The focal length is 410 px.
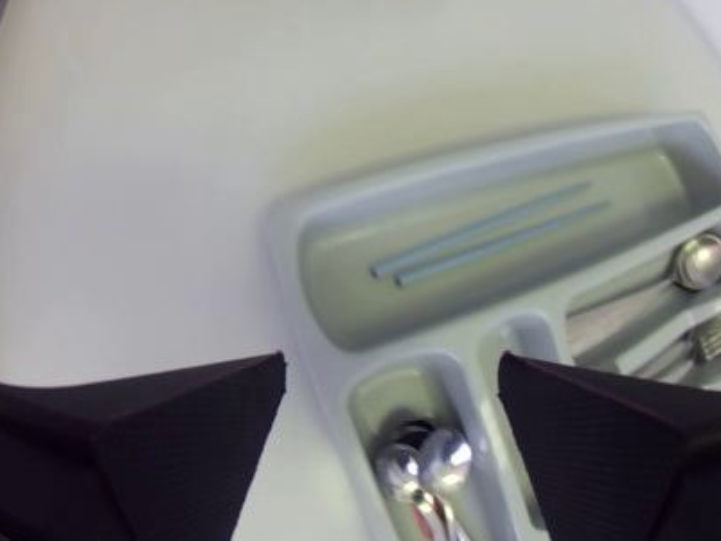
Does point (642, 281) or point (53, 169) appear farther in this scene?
point (642, 281)

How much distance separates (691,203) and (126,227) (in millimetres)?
432

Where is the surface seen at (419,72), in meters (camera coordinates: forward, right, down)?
(0.265, 0.040, -0.141)

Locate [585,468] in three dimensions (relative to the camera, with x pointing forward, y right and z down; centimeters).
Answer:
(6.8, 4.5, 4.2)

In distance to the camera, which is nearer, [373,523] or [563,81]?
[373,523]

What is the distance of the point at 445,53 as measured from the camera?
0.273 m

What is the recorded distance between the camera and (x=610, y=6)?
333 millimetres

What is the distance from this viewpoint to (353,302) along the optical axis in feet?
0.738

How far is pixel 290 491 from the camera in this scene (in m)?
0.200

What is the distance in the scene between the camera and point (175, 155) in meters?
0.229

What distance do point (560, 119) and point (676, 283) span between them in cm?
16.4

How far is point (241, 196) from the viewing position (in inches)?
9.05

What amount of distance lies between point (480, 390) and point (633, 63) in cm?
37.5

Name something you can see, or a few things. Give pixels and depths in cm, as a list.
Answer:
- fork (714, 337): 24.3 cm
- spoon (700, 261): 24.7 cm

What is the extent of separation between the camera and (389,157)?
0.813 feet

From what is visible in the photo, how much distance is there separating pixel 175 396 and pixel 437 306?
7.17 inches

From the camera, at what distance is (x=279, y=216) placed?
196 mm

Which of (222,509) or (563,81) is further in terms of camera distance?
(563,81)
